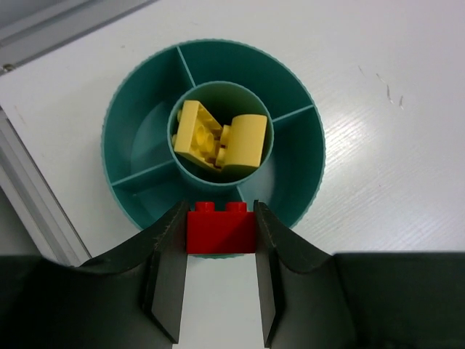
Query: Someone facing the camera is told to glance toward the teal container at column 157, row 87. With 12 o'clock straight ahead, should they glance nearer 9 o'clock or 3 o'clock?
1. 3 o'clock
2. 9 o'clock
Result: 1.
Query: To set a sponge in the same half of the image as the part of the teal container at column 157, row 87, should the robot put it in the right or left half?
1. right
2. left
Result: 2.
